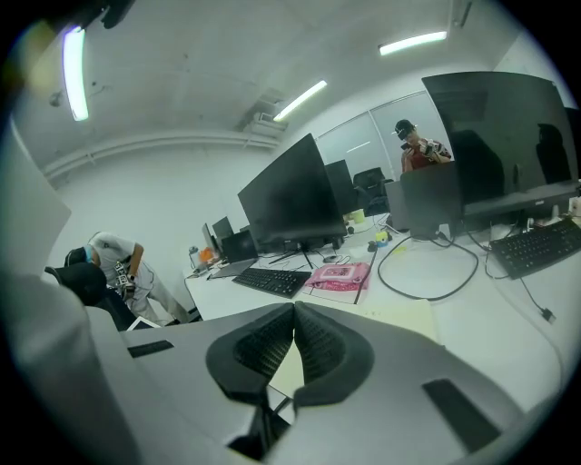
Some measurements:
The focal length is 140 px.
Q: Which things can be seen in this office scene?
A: There are monitors, keyboards, cables, desks, chairs, ceiling lights and people in view.
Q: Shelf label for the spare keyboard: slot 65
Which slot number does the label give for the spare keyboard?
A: Slot 65
Q: What's the distance from my viewpoint to the spot @ (399, 318)? Roughly is fine.
A: 183 millimetres
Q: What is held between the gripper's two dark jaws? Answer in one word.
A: Nothing
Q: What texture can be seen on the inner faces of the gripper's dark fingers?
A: The inner faces of the fingers are ribbed with rows of ridges.
